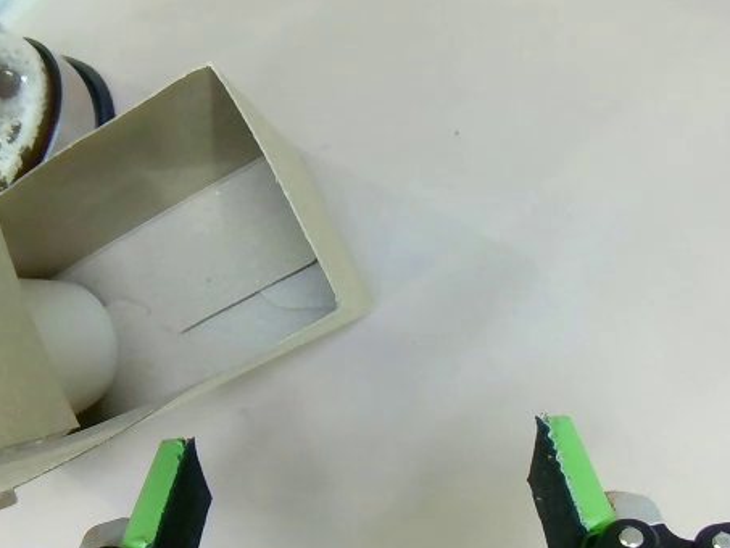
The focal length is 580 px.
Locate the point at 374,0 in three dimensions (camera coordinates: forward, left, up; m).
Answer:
(0.255, -0.005, 0.128)

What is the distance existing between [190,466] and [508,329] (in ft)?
0.48

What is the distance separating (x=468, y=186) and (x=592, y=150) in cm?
5.7

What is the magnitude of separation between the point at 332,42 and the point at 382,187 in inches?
2.92

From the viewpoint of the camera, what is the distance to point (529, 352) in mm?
232

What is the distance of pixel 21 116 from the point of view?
0.19m

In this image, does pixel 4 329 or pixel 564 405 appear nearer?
pixel 4 329

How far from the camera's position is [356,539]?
0.23 m

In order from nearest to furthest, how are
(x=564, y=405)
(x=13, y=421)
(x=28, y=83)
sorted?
1. (x=13, y=421)
2. (x=28, y=83)
3. (x=564, y=405)

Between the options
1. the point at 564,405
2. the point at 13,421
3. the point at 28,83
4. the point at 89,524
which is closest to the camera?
the point at 13,421

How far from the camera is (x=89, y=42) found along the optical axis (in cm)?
27.3

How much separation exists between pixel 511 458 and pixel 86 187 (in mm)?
196

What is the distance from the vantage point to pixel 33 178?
16.3 cm

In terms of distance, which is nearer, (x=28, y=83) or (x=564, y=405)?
(x=28, y=83)

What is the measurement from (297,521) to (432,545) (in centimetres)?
6.0

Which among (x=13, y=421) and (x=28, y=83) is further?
(x=28, y=83)

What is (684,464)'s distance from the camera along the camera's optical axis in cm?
21.8

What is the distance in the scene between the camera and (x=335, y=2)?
0.844 feet

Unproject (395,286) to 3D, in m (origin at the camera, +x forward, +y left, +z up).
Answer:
(0.242, -0.013, -0.005)

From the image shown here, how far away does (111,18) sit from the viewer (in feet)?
0.90

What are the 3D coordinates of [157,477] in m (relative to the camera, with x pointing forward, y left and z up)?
(0.119, 0.046, -0.045)

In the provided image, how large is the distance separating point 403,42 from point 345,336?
134 mm

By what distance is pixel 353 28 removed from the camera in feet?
0.84
